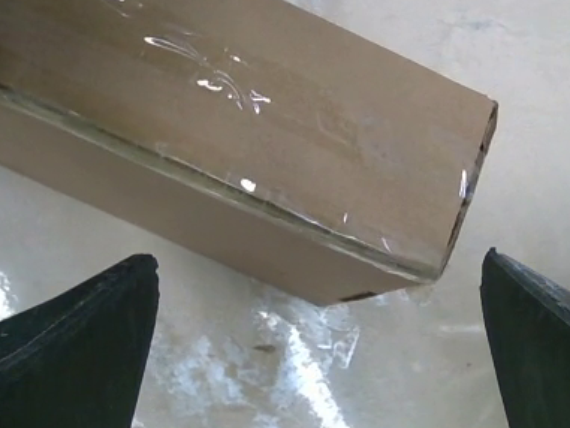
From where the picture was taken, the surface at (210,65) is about 0.17 meters away.
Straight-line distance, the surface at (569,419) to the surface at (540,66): 0.36 meters.
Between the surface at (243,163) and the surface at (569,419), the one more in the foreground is the surface at (569,419).
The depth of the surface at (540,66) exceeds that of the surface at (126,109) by 0.23 meters.
